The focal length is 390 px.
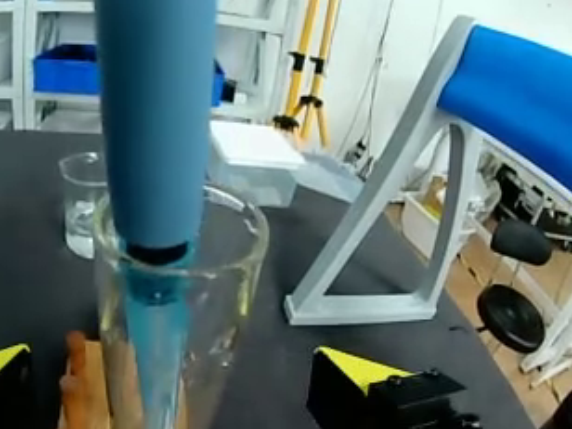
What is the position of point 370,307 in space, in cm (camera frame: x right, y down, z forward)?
(8.3, 8.5, 35.8)

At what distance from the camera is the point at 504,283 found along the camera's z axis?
2108mm

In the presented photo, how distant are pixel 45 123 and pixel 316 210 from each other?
5.700 feet

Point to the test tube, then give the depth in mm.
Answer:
[177, 340], 63 mm

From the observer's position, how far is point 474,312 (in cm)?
179.7

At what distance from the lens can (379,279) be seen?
16.69 inches

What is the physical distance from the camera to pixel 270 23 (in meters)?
1.587

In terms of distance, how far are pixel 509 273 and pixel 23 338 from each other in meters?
2.616

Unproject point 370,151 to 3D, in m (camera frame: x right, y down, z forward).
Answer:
(0.622, -0.443, 2.767)

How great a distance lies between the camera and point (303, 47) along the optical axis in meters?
1.589

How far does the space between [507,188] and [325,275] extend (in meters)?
3.111

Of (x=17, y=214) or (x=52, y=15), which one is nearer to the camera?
(x=17, y=214)

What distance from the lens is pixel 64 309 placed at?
0.267 metres

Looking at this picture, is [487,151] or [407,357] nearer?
[407,357]

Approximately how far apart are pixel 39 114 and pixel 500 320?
2146 millimetres

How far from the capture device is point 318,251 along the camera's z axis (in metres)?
0.440

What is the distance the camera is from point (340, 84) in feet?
7.942

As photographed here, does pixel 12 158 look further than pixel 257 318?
Yes
